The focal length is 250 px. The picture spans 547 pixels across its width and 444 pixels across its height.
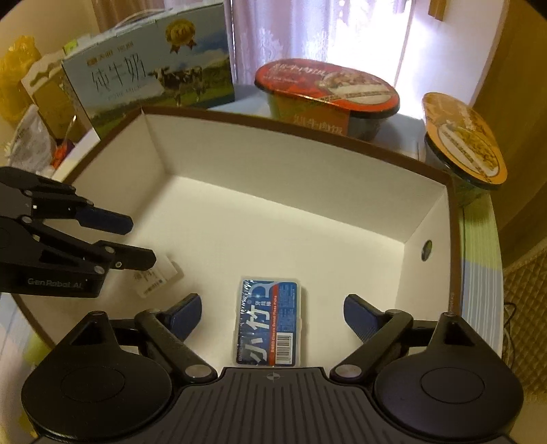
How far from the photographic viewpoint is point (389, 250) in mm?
259

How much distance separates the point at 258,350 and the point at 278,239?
0.399 ft

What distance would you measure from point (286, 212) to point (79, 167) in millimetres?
232

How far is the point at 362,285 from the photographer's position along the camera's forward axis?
0.800 feet

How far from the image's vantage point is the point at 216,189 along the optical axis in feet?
1.03

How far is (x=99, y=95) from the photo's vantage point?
30.6 cm

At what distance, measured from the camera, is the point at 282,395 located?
5.0 cm

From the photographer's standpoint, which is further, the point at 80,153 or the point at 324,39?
the point at 324,39

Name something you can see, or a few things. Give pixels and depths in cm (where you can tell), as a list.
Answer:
- pure milk carton (154, 72): 31.6 cm
- blue dental floss pick pack (270, 323): 20.3 cm
- orange-lidded bowl (463, 137): 23.5 cm
- small white labelled bottle (156, 273)
- red instant rice bowl (325, 92): 27.4 cm

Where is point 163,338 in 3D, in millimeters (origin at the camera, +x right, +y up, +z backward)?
(-34, -33, -73)

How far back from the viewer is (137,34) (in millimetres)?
248

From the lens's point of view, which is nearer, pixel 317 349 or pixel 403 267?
pixel 317 349

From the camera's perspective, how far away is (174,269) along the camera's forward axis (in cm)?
25.9

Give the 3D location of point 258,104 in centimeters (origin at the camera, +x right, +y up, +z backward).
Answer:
(-1.9, 23.1, -41.0)

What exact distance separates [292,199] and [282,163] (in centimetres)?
5.1

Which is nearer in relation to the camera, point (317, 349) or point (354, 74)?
point (317, 349)

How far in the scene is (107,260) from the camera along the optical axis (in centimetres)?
13.9

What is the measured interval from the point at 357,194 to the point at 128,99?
386 mm
